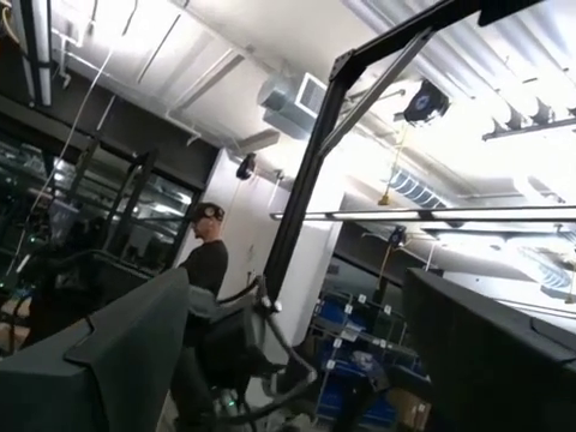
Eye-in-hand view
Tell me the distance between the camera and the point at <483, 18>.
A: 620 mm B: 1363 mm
A
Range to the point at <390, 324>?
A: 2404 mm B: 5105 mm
B
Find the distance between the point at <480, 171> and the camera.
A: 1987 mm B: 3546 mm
B
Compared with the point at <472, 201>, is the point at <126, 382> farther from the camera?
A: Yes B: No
B
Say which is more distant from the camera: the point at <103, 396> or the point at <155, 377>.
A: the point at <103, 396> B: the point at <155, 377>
B
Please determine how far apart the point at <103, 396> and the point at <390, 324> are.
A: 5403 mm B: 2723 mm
A
